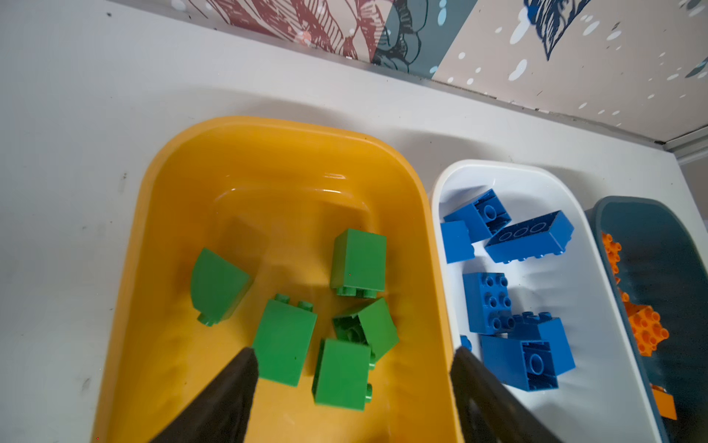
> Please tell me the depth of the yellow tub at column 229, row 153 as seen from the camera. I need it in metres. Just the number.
0.160
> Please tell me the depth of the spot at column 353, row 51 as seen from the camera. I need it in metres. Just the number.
0.298
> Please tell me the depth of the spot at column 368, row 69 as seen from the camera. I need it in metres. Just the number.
0.305
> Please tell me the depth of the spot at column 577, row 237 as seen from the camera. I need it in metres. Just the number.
0.223
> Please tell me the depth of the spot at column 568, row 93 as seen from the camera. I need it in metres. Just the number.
0.379
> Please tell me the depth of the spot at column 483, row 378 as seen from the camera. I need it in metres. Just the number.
0.075
